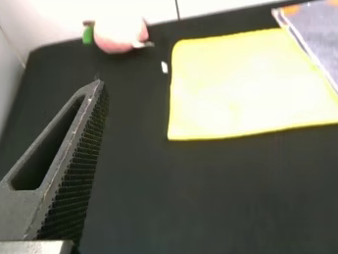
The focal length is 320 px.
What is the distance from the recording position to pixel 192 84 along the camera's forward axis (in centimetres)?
58.4

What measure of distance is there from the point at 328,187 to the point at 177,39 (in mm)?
438

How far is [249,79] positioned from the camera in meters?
0.571

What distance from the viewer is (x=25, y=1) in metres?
0.682

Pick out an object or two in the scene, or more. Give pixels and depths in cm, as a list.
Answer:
- yellow towel [252,81]: 56.5 cm

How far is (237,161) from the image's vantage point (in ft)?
1.517

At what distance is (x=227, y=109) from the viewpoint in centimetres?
52.8

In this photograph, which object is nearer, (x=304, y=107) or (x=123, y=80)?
(x=304, y=107)

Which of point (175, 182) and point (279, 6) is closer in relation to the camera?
point (175, 182)

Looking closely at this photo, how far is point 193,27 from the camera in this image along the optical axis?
71.7 centimetres

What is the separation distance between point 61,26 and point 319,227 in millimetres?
651

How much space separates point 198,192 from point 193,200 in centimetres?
1.3

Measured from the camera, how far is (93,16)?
0.716 metres

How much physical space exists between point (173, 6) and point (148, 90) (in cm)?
24.3

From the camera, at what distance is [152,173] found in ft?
1.542

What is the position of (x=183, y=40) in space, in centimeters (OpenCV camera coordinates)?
(3.3, -18.5, 68.0)

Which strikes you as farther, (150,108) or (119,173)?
(150,108)

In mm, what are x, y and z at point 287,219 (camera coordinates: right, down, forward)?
(150, 116, 387)
